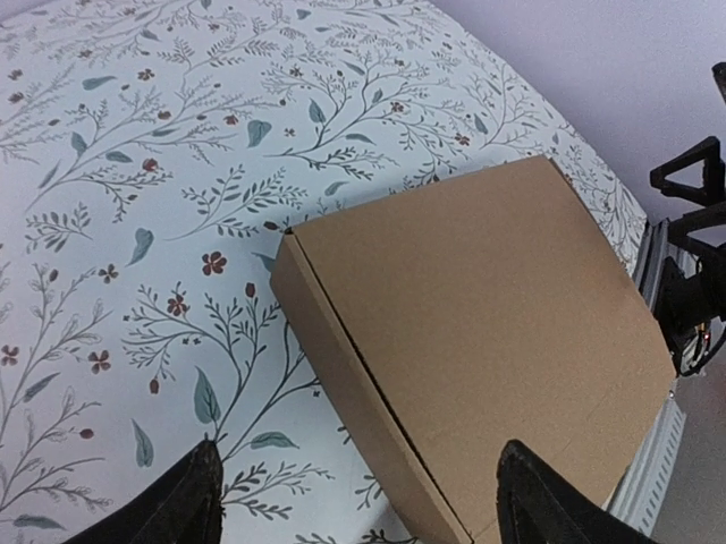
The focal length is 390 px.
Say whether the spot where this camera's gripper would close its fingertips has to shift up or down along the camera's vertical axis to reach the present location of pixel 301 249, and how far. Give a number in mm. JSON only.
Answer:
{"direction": "up", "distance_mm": 61}

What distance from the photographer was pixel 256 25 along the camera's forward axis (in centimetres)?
36.0

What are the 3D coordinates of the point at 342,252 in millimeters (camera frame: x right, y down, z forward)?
(-9, -7, 194)

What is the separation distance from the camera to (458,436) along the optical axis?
0.17m

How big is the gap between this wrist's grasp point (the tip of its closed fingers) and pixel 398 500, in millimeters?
123

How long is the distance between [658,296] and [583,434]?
1.069 feet

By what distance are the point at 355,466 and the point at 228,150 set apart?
0.24 m

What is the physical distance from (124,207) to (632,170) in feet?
2.23

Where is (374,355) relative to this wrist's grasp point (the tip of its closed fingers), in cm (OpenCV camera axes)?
(0.7, -1.2, 8.3)

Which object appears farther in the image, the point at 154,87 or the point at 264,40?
the point at 264,40

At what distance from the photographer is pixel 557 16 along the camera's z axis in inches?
18.45

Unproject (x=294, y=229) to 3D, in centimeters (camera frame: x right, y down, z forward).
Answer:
(-3.2, -1.8, 19.0)

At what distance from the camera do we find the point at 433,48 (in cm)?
46.0

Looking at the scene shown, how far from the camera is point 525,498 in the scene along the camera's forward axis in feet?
0.24

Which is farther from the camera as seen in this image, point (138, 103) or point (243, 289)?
point (138, 103)

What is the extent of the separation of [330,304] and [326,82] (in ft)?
0.85

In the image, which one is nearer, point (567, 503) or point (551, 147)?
point (567, 503)

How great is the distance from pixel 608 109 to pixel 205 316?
62.7 cm

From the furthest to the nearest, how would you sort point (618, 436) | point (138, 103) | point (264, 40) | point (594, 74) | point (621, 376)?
point (594, 74), point (264, 40), point (138, 103), point (621, 376), point (618, 436)

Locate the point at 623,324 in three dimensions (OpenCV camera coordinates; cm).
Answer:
(20.3, 4.5, 24.9)

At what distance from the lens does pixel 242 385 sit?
0.675 ft

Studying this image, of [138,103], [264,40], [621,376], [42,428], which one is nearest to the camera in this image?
[42,428]

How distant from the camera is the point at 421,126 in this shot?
0.36m

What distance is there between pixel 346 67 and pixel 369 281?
11.06 inches

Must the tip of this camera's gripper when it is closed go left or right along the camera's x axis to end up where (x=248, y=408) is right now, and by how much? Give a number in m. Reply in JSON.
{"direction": "left", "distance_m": 0.062}

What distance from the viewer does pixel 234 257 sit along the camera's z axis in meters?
0.24

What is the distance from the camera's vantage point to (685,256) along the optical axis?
0.48 m
